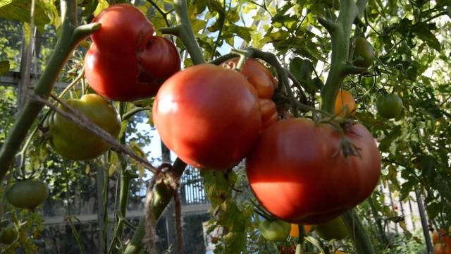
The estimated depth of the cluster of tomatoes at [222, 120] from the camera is 49.7 cm.
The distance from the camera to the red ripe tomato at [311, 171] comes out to 50.0 cm.
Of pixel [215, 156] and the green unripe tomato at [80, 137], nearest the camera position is pixel [215, 156].
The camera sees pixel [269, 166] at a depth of 51.1 cm.
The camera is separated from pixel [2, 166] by 55.2 cm.
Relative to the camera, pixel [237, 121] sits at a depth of 49.7 cm.
